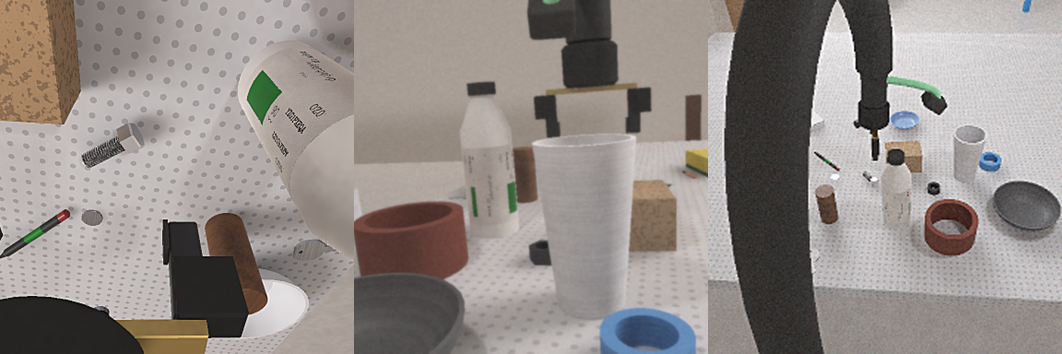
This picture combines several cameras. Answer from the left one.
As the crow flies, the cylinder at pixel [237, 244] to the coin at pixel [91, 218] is 125 millimetres.
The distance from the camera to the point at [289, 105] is 139 millimetres.
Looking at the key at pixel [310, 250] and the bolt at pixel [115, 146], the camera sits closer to the bolt.
